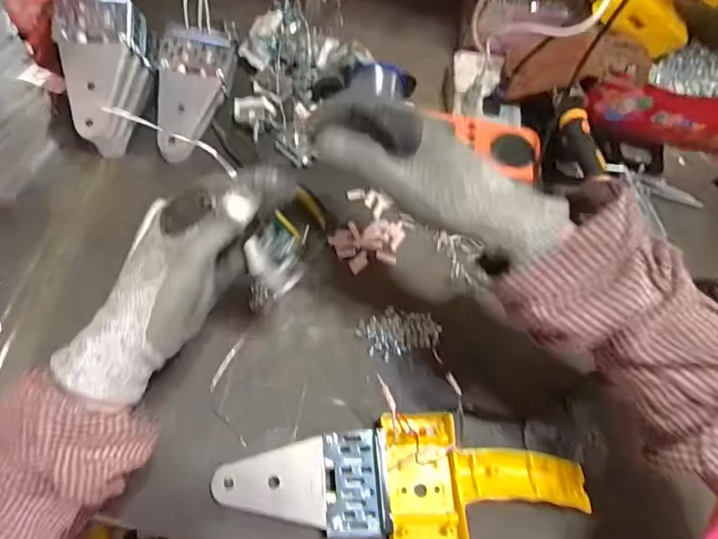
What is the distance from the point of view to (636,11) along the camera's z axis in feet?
1.836

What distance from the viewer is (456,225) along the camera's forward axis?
0.303 m

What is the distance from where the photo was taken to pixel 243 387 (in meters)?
0.445

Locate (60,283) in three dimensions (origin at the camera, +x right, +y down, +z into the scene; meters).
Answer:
(-0.287, 0.013, 0.456)

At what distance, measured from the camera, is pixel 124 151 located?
51.2cm

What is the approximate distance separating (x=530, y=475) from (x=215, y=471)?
0.256 metres

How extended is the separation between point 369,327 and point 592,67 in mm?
346

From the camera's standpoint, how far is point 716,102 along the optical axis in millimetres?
557

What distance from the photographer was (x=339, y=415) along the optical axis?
1.473 ft

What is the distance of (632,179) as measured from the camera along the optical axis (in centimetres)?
59.2

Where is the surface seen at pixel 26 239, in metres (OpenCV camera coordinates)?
(-0.334, -0.030, 0.472)

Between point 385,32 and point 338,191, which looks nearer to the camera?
point 338,191

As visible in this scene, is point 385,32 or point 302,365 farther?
point 385,32

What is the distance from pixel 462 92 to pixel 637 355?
0.365 m

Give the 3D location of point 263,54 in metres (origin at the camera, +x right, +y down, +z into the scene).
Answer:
(-0.110, -0.245, 0.561)

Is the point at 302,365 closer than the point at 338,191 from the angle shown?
Yes

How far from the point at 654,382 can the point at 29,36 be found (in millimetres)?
595

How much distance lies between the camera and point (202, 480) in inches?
15.79

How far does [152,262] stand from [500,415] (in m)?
0.338

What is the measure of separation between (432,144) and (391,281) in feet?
0.719

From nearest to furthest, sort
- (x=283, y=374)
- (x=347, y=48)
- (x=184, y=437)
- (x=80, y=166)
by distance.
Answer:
1. (x=184, y=437)
2. (x=283, y=374)
3. (x=80, y=166)
4. (x=347, y=48)

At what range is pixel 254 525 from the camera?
0.398 meters

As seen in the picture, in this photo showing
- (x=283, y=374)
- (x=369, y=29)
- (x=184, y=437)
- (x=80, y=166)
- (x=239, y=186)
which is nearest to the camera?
(x=239, y=186)
